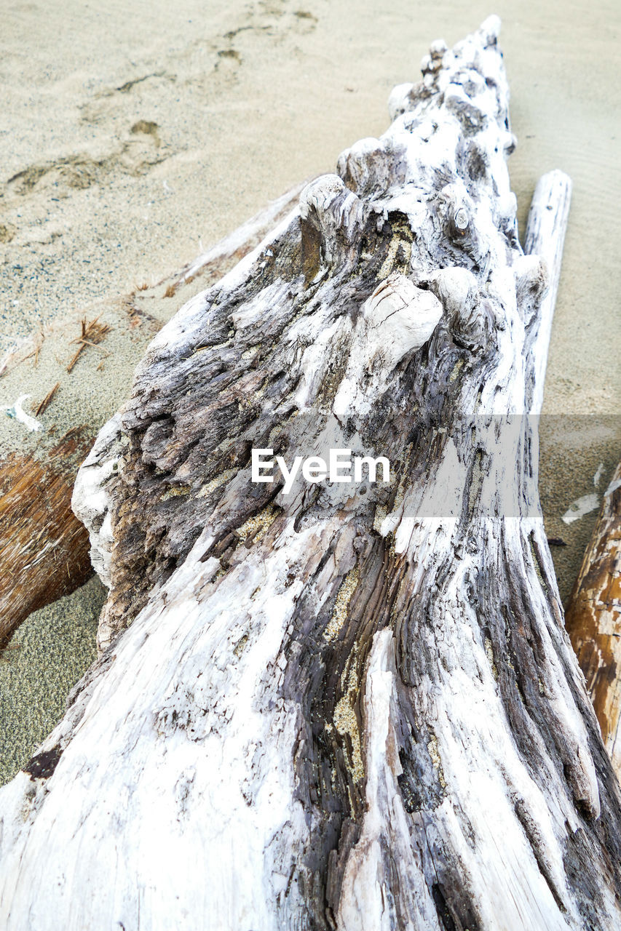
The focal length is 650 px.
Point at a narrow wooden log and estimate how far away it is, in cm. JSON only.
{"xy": [550, 255], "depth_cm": 195.3}
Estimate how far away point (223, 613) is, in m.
0.96
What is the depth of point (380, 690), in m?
0.91
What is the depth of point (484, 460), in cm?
117.4
